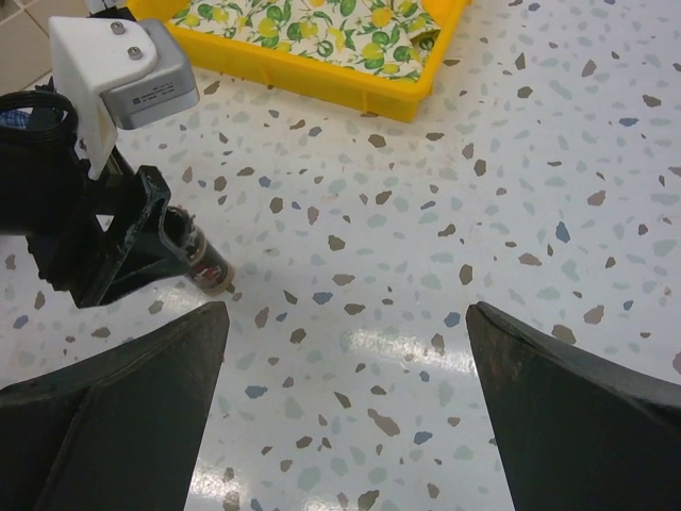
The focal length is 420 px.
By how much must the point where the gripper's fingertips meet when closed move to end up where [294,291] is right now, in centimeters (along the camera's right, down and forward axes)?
(-5.1, 1.0, 25.1)

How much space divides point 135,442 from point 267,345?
0.299 m

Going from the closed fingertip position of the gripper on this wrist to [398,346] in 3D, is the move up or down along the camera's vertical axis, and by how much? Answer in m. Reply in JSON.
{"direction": "down", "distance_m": 0.057}

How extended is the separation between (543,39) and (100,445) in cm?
57.6

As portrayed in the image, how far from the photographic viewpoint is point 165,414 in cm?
10.2

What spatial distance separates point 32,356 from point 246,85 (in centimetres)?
36.8

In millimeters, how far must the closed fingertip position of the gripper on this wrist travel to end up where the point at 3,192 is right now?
170

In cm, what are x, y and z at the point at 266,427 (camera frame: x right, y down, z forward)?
(-7.1, 14.2, 35.8)

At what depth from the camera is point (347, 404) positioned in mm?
359

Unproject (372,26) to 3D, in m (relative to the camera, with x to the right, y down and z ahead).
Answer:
(0.027, -0.265, 0.466)

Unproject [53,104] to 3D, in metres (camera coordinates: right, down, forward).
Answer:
(-0.135, -0.072, 0.189)

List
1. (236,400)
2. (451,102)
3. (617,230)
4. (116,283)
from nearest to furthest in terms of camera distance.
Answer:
(116,283) → (236,400) → (617,230) → (451,102)

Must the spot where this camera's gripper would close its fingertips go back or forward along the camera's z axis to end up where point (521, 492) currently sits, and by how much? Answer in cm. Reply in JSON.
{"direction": "back", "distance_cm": 4.6}

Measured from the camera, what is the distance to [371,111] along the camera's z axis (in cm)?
46.3

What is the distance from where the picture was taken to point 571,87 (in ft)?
1.504

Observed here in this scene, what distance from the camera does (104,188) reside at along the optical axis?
0.699 feet

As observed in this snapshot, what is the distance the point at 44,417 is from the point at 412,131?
1.449 ft

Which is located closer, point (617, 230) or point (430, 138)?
point (617, 230)

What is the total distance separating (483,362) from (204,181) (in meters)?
0.399

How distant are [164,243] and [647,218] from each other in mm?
425

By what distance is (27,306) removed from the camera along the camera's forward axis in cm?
42.0

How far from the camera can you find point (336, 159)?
0.451 metres

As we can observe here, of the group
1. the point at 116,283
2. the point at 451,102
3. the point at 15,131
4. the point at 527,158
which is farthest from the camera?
the point at 451,102

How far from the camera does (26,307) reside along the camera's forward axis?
420mm

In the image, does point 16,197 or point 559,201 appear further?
point 559,201

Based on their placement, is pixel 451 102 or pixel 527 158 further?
pixel 451 102

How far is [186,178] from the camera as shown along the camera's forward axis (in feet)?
1.508
